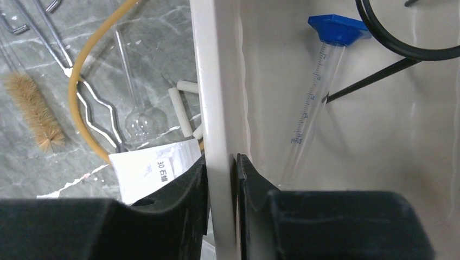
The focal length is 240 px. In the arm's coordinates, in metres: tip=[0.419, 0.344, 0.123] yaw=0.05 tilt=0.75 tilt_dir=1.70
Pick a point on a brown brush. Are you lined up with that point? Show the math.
Brown brush: at (21, 86)
Spot straight below the gripper: (225, 158)
Error right in the image ≈ -0.238 m
Error up in the image ≈ 0.052 m
Image right, in the arm's axes = (cos(yaw), sin(yaw)) = (cos(0.05), sin(0.05)) = (0.999, 0.050)
Image up, in the arm's axes = (-sin(yaw), cos(yaw)) = (-0.050, 0.999)
Move = error right × image right + error up × image up = -0.238 × (0.999, 0.050) + 0.052 × (-0.050, 0.999) = (-0.240, 0.040) m
Goal = tip + move = (0.419, 0.344) + (-0.240, 0.040) = (0.179, 0.384) m
Length of the move = √((-0.240)² + 0.040²) = 0.243 m
Lined up (within 0.02 m)? 0.243 ≥ 0.02, so no
